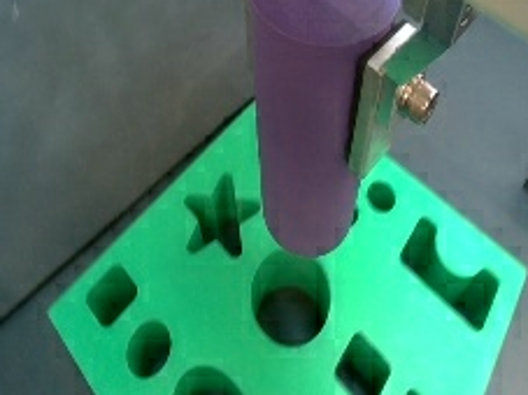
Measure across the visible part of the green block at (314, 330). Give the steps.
Actual span ≈ 24.7 cm
Opposite edges: (105, 253), (482, 393)
Apparent span = sqrt((482 - 105)^2 + (393 - 253)^2) = 402 px
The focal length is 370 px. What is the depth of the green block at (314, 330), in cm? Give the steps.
Distance = focal length * actual span / apparent span = 370 * 24.7 / 402 = 22.7 cm
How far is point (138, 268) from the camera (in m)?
0.242
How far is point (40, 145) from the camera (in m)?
0.275
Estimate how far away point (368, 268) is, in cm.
24.7
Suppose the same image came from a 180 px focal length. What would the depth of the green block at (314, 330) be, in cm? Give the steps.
Distance = focal length * actual span / apparent span = 180 * 24.7 / 402 = 11.1 cm
